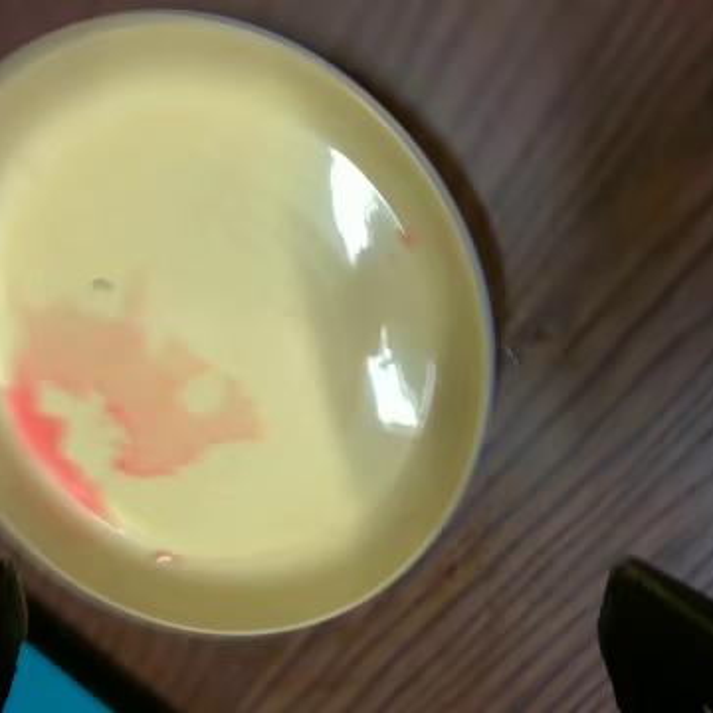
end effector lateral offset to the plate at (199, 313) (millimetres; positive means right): -33
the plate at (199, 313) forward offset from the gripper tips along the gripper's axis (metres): 0.107
